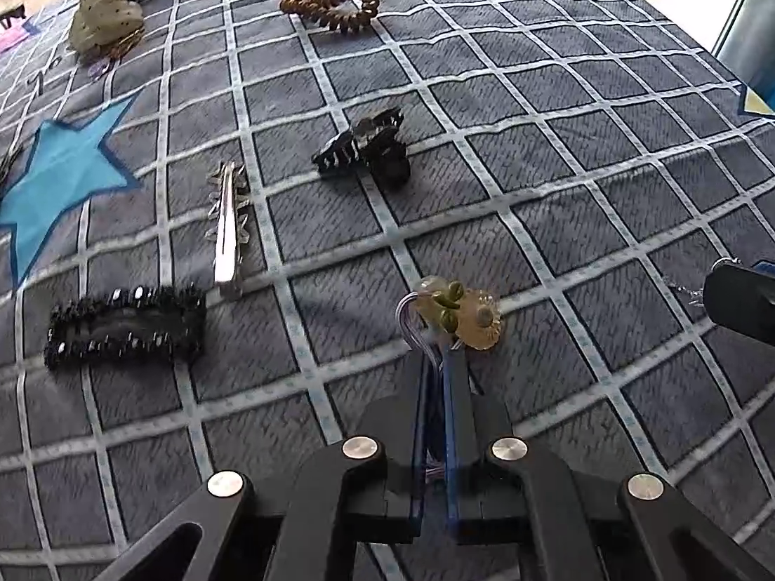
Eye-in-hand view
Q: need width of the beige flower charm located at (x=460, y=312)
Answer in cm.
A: 1.7 cm
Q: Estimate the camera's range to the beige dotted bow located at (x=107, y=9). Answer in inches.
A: 8.5 in
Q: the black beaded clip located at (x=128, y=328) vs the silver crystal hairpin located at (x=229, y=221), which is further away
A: The silver crystal hairpin
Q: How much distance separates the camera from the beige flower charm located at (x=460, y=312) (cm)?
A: 13.4 cm
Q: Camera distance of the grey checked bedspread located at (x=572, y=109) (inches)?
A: 8.0 in
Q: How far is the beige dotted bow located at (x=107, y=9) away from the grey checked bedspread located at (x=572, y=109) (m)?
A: 0.335 m
